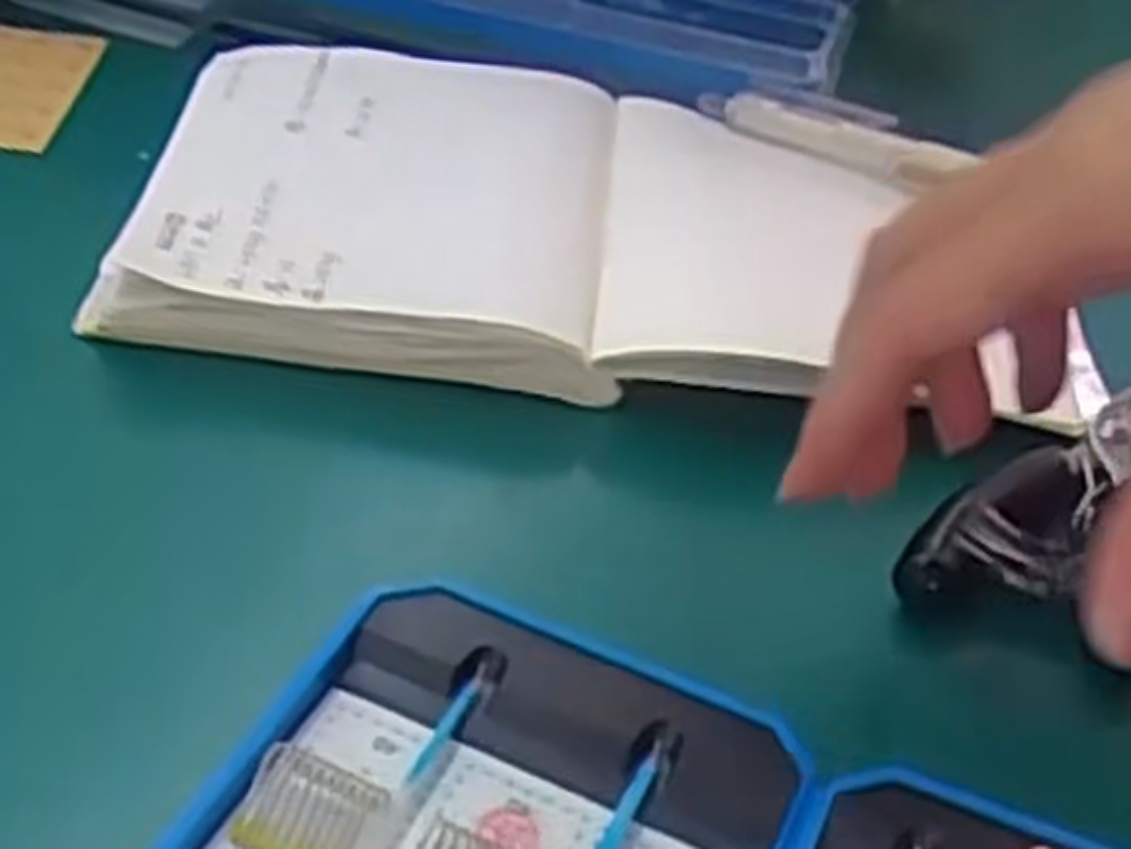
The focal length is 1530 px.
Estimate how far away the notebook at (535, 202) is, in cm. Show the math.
Edge pixels: (146, 175), (858, 269)
True span ≈ 18.7 cm
Span in pixels = √((858 - 146)² + (269 - 175)²) = 718 px
Distance from the camera = focal length × true span / span in pixels = 1530 × 18.7 / 718 = 39.8 cm
